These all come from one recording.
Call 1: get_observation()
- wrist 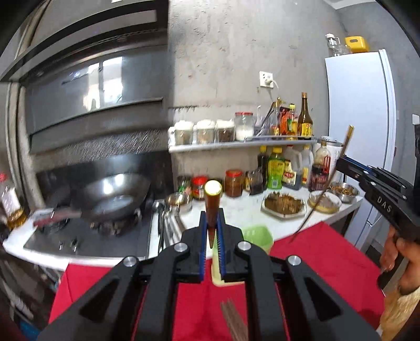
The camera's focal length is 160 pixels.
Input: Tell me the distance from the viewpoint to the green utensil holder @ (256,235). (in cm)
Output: 37.8
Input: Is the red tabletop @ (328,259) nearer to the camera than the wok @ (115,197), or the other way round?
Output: red tabletop
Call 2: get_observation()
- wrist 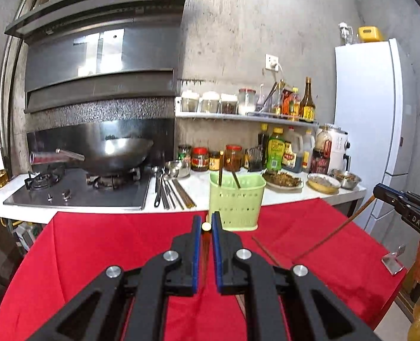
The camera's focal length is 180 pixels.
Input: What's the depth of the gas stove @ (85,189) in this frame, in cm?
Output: 59.3
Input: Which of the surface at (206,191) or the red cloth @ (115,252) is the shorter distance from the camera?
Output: red cloth @ (115,252)
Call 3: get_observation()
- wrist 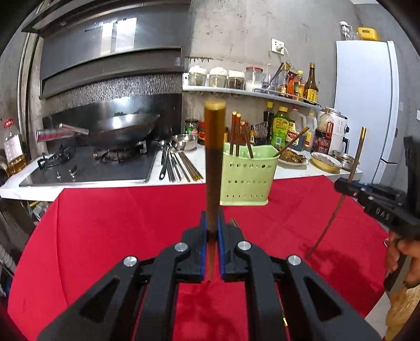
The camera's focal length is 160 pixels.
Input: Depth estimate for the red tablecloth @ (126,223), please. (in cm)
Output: 30.1
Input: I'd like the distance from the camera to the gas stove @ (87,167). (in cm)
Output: 49.5
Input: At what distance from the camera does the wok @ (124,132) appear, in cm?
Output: 45.6
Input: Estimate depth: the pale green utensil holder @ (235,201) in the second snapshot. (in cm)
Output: 43.9
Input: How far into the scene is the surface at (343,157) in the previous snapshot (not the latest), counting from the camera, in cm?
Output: 89.9
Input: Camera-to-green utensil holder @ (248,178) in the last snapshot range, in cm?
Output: 35.7
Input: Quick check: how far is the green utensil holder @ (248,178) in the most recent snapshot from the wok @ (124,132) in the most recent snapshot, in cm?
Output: 40.0
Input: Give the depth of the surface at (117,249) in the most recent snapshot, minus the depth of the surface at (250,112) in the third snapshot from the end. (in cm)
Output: -43.2
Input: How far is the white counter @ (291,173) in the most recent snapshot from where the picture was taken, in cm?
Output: 57.8
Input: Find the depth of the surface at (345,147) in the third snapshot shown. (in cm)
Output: 75.9
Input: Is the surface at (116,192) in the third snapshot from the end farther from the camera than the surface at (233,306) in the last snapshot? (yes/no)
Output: Yes.
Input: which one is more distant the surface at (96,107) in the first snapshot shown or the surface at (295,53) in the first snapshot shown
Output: surface at (295,53) in the first snapshot shown
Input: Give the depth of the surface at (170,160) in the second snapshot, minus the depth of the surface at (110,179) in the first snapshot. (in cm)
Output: 24.3
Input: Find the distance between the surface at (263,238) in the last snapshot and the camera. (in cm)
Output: 29.3
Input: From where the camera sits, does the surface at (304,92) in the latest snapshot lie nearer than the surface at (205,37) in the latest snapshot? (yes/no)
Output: No.
